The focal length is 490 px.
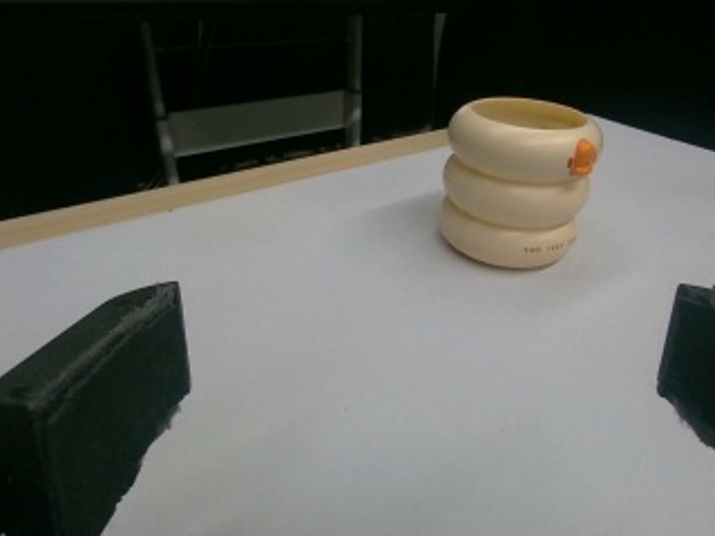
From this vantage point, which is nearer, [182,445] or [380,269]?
[182,445]

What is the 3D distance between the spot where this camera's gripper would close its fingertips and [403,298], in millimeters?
200

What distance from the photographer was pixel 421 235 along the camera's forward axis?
1.252 ft

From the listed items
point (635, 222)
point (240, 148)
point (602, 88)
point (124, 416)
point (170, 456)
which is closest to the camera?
point (124, 416)

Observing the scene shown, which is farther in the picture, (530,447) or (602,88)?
(602,88)

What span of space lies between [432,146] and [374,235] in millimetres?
259

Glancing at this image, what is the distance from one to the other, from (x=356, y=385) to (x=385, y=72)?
2.258 metres

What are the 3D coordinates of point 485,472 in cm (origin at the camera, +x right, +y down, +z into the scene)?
(5.6, 8.9, 20.7)

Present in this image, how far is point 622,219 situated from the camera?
16.26 inches

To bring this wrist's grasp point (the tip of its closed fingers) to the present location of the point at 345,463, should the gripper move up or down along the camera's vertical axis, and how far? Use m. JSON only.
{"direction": "down", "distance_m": 0.077}

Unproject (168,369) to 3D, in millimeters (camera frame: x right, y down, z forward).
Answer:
(-31, 17, 82)

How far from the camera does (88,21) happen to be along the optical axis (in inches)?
36.20

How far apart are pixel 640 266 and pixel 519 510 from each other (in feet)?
0.771

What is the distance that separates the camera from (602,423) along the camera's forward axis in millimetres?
230

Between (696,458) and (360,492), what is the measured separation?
15.4 centimetres

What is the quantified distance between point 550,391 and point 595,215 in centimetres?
23.4

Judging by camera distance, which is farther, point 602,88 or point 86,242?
point 602,88

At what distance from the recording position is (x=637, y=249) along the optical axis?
0.372 metres

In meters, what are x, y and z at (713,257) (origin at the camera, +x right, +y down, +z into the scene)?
(0.279, -0.008, 0.364)

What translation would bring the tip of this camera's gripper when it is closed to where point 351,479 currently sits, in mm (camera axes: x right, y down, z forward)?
(-17, 81, 91)

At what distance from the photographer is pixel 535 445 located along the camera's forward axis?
219 mm

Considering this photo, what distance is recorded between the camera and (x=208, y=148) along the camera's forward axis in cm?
170.8

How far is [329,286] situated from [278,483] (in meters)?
0.143

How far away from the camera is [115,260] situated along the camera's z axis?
1.118ft

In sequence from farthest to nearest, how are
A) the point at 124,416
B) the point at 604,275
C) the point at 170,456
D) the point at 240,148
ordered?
1. the point at 240,148
2. the point at 604,275
3. the point at 170,456
4. the point at 124,416

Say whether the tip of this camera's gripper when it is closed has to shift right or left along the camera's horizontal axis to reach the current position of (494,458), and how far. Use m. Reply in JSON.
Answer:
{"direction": "right", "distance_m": 0.046}

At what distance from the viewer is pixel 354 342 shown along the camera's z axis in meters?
0.275
